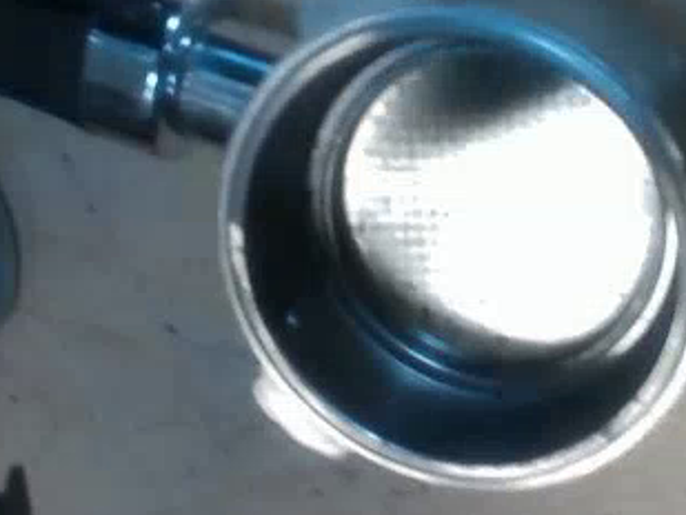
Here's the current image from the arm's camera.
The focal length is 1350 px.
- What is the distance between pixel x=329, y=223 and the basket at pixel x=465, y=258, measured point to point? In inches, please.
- 0.7 inches
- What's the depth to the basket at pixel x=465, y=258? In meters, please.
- 0.177 meters
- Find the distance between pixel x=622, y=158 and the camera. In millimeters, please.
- 163 millimeters
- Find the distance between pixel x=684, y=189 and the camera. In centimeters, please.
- 14.3 centimeters
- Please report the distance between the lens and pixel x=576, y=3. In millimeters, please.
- 179 millimeters
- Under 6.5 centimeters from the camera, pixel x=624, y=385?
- no
